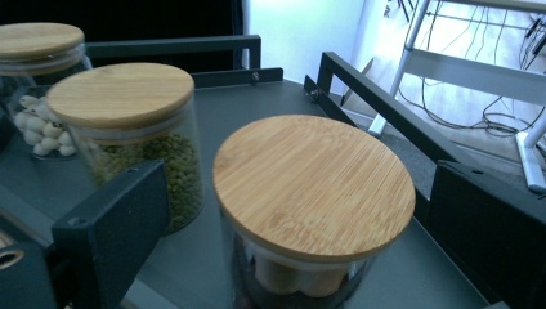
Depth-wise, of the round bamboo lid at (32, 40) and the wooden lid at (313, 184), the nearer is the wooden lid.
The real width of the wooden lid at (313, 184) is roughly 6.3 cm.
